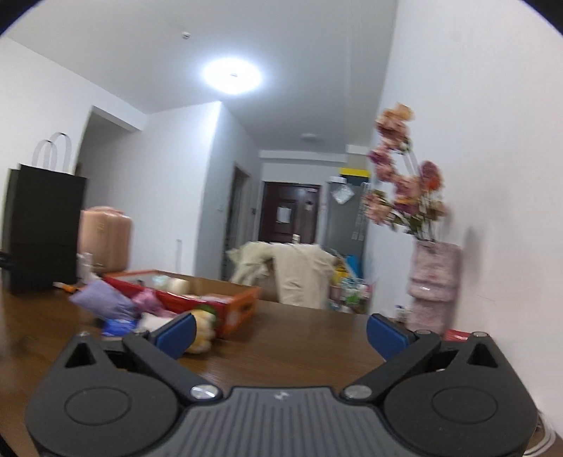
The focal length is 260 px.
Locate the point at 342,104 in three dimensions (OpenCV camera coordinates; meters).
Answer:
(0.728, -1.840, 2.778)

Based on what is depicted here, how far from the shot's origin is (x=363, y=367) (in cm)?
38.9

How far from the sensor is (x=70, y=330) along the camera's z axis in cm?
33.0

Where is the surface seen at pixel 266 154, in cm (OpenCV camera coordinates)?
(-32.3, -191.7, 480.7)

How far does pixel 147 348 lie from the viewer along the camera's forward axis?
7.4 centimetres

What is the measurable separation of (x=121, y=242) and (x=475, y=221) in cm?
111.1

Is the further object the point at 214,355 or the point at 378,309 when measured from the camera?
the point at 378,309

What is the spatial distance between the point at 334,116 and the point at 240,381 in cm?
356.2

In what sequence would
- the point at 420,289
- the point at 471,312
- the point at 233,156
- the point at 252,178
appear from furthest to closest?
1. the point at 252,178
2. the point at 233,156
3. the point at 420,289
4. the point at 471,312

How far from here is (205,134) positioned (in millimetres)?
3010

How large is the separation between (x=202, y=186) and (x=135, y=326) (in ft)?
9.503

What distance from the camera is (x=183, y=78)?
7.821 feet

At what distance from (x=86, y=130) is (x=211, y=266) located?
136.95 inches

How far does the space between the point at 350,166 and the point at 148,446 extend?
4.152 m

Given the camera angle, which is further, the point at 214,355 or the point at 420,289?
the point at 420,289

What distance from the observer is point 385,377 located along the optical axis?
0.062 meters

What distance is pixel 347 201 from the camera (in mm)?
3127

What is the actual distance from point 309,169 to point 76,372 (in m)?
5.183

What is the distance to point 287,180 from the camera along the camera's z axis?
500.5cm

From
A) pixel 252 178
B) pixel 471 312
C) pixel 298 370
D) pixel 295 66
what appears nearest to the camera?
pixel 298 370

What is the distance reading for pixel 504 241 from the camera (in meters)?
0.370

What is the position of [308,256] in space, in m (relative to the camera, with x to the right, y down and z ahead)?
(0.126, 0.013, 1.312)

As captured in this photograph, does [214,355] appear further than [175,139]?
No
